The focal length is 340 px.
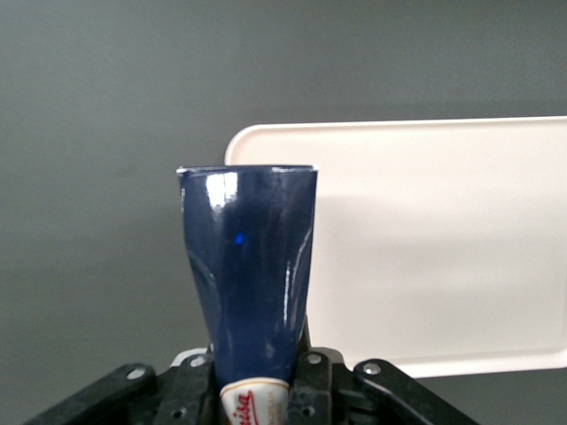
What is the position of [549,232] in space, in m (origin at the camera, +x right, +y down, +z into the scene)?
(0.275, 0.016, 0.356)

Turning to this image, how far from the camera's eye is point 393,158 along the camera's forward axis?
338mm

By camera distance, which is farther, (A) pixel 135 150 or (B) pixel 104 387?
(A) pixel 135 150

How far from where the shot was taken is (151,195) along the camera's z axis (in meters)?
0.33

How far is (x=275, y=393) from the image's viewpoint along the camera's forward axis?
10.6 cm

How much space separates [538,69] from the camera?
337 millimetres

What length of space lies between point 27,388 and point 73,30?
354 millimetres

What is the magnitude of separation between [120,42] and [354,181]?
25.3cm

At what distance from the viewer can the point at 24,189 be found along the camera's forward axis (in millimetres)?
325

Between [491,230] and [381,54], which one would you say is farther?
[491,230]

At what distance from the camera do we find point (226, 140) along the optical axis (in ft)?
1.08

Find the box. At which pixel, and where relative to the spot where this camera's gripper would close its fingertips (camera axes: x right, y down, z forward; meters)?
(443, 243), offset (0.174, -0.025, 0.188)

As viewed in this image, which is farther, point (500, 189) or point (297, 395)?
point (500, 189)

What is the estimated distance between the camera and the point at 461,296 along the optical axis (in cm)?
36.0

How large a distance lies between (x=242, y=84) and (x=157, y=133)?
93 mm

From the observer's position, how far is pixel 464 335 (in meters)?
0.36

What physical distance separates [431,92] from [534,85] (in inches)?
4.15

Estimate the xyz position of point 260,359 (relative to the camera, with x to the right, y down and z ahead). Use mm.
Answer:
(-8, 44, 106)
